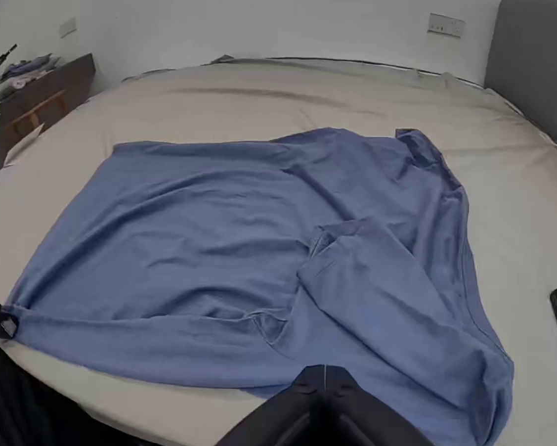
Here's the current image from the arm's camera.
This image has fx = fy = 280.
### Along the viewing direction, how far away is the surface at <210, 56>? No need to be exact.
133 cm

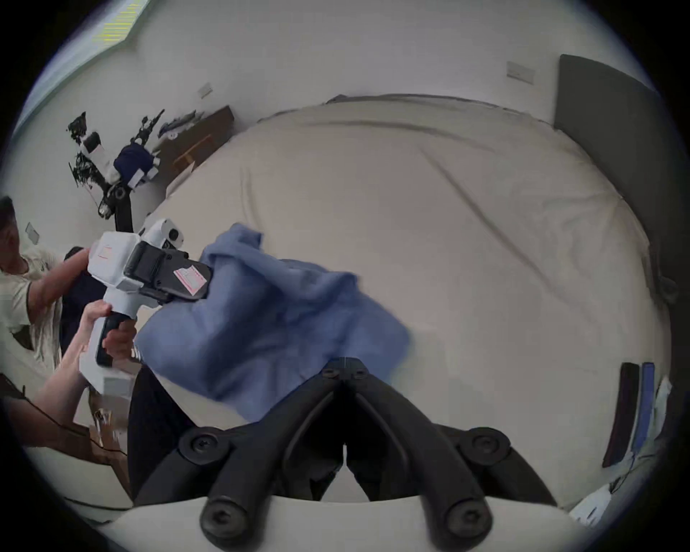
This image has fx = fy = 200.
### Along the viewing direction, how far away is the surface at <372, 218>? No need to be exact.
29 cm

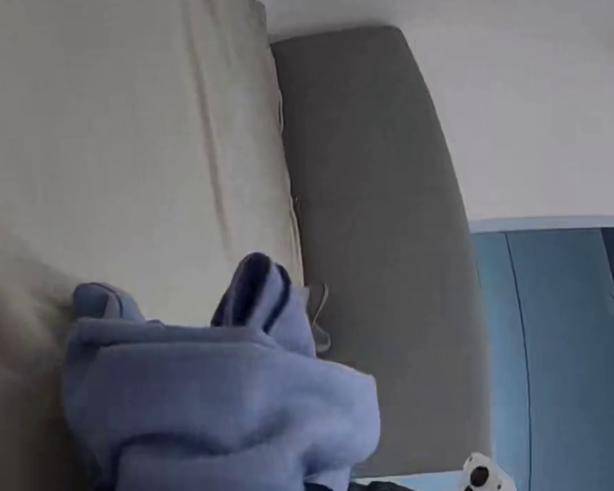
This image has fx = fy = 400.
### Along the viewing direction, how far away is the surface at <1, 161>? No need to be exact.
11 cm

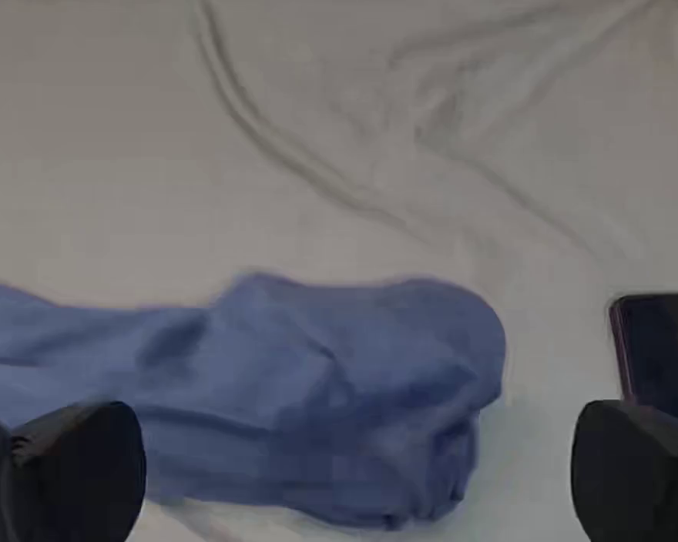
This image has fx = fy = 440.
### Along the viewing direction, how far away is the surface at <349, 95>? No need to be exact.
40 cm

